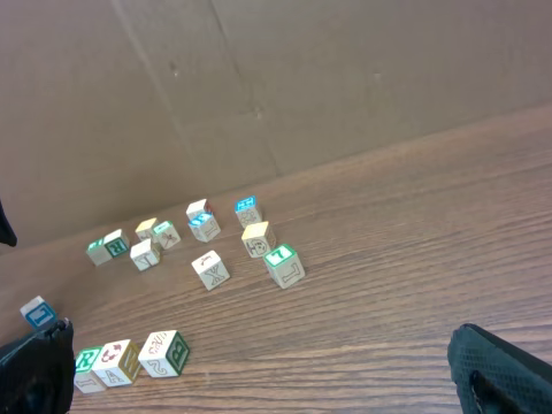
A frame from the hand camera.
Q1. Could you tell me whether the pale football-picture cube near (165, 351) would fit into a gap 9.3 centimeters wide?
[A] No [B] Yes
A1. B

